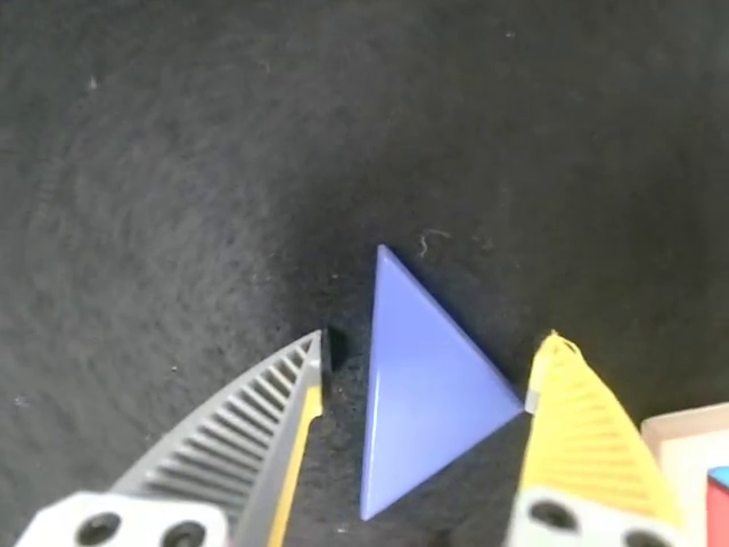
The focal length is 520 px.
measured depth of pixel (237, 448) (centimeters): 8.8
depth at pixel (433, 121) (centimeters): 8.1
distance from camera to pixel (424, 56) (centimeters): 7.8
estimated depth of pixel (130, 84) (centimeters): 8.0
